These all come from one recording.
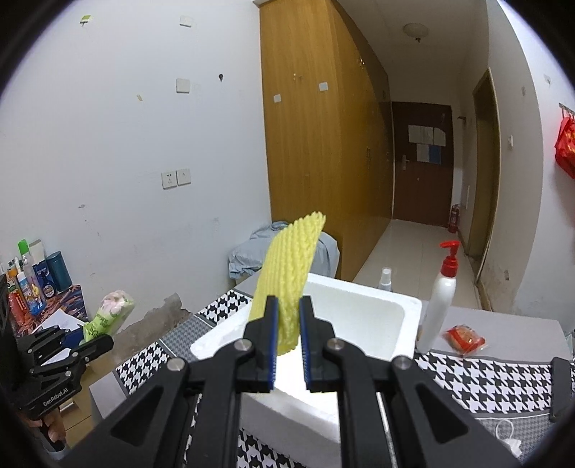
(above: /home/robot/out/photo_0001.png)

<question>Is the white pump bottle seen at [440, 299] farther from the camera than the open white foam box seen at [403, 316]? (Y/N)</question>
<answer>Y</answer>
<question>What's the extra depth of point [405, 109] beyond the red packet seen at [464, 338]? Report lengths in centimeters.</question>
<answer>around 243.6 centimeters</answer>
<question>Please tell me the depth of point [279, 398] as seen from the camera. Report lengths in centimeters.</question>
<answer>around 12.4 centimeters</answer>
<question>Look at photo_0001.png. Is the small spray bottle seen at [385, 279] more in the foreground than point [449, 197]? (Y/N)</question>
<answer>Y</answer>
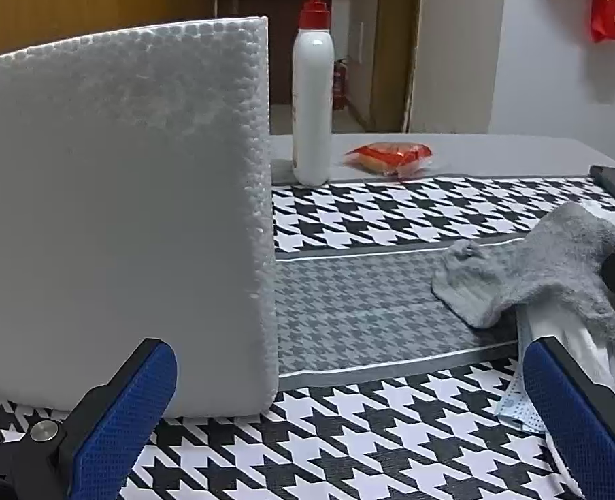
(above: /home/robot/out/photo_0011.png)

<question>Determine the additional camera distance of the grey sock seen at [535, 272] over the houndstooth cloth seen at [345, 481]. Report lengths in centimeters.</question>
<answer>around 4.1 centimeters</answer>
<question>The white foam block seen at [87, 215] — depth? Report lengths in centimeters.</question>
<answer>around 12.1 centimeters</answer>
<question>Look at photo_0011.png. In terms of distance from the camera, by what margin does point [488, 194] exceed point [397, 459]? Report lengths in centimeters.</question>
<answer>around 22.3 centimeters</answer>
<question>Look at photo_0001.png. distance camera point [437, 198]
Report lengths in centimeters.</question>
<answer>around 297.0 centimeters</answer>
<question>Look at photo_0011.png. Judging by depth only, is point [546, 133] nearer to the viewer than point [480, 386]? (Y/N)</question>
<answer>N</answer>
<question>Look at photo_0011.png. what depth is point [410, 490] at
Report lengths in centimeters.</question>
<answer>around 15.0 centimeters</answer>
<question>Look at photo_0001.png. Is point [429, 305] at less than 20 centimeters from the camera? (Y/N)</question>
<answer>N</answer>
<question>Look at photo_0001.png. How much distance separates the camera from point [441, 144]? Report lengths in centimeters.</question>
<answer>around 260.6 centimeters</answer>
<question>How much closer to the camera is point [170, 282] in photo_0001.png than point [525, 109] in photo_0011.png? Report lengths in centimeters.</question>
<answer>21.7 centimeters</answer>
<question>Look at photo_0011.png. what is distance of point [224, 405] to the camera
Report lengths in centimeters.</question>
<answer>around 17.6 centimeters</answer>
